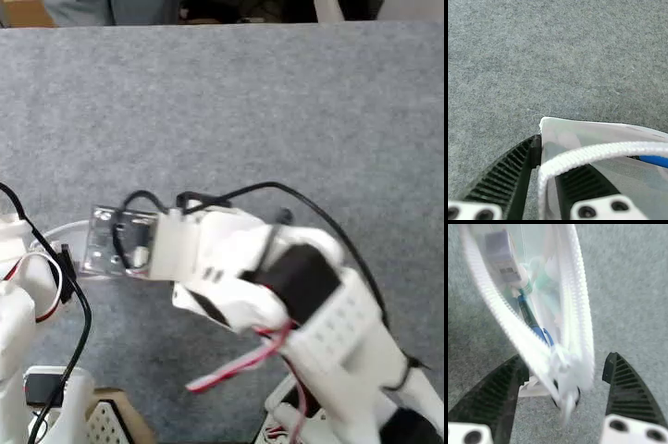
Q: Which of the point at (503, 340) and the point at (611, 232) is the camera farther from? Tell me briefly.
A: It's the point at (611, 232).
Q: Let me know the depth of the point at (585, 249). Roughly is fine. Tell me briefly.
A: The depth is 33 cm.
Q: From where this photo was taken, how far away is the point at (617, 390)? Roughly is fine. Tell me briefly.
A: It's roughly 10 cm from the lens.
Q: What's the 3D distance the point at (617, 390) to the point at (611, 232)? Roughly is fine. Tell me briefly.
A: I get 33 cm.
